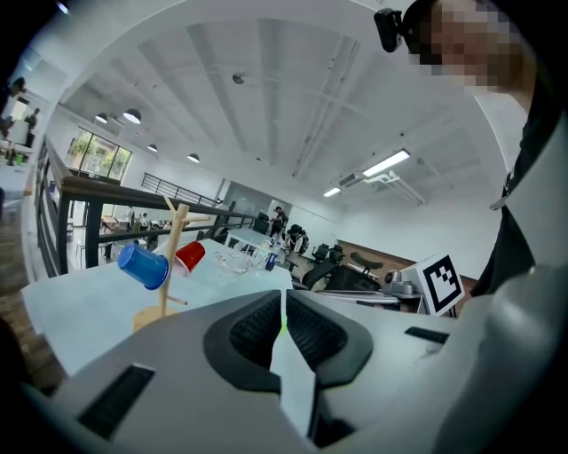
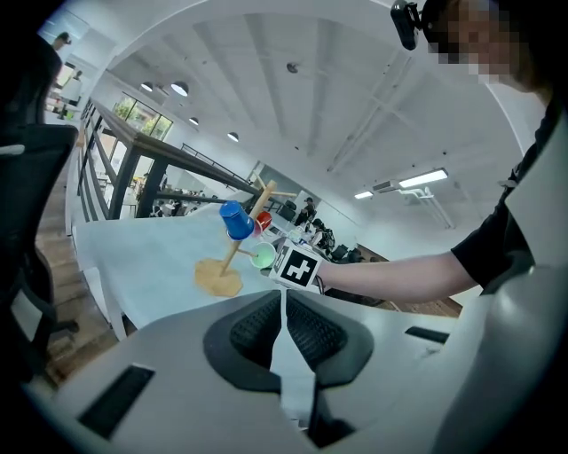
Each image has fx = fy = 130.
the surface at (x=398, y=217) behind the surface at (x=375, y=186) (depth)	2.2 feet
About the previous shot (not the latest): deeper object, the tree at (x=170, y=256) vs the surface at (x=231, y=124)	The surface at (x=231, y=124)
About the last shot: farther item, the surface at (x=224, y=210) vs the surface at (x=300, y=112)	The surface at (x=300, y=112)
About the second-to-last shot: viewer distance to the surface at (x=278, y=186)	19.0 feet
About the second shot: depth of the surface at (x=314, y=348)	0.2 feet
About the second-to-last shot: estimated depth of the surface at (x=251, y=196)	18.8 feet
